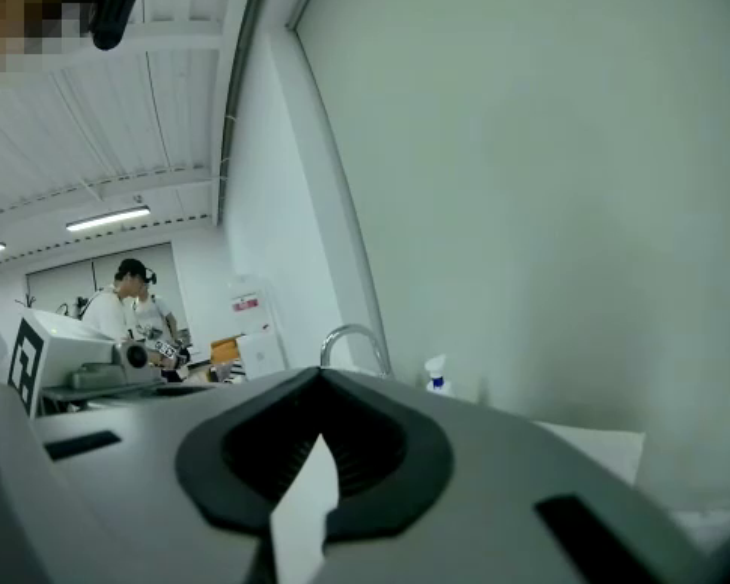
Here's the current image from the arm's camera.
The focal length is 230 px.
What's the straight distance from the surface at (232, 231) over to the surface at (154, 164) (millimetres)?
1269 millimetres
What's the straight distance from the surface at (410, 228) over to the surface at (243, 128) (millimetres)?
1514 millimetres
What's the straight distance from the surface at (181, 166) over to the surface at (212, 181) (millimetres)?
422 millimetres
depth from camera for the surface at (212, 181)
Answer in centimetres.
214.6 centimetres
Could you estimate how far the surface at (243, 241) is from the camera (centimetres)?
204.5 centimetres
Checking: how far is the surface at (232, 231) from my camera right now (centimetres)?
261.2 centimetres
